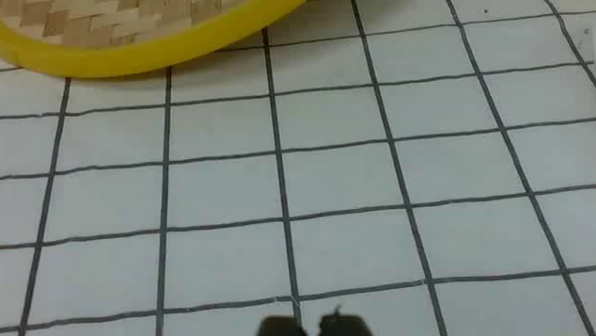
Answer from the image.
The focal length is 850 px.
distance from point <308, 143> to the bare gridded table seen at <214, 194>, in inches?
2 inches
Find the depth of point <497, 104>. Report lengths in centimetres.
38 centimetres
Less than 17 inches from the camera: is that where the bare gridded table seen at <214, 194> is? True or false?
true
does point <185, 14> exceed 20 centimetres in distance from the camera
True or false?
true
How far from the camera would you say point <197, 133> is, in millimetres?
368 millimetres
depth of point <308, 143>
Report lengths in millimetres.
361 millimetres
